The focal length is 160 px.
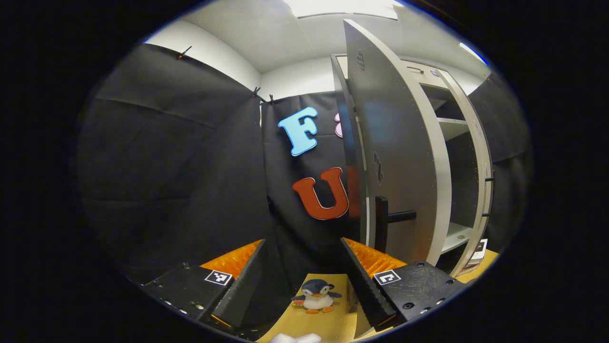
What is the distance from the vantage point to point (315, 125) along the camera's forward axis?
1.014 metres

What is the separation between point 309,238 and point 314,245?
0.067 metres

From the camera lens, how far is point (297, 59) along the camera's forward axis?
1.326 metres

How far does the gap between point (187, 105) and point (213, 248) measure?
2.503 ft

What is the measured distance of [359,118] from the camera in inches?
14.22

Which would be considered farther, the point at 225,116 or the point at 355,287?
the point at 225,116

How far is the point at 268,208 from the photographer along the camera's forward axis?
3.458 ft

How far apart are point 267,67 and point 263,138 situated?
1.261 m

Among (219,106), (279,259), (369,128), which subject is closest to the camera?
(369,128)

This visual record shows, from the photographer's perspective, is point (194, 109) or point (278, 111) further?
point (278, 111)

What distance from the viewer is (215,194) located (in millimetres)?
642

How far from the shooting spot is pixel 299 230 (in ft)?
3.391

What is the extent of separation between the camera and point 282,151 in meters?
1.053

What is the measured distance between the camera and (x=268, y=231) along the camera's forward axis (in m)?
1.019

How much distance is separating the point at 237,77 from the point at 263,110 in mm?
646

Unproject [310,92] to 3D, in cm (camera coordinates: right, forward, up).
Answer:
(2.2, 104.1, 72.2)

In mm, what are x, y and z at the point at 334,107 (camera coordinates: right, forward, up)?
(189, 993, 535)
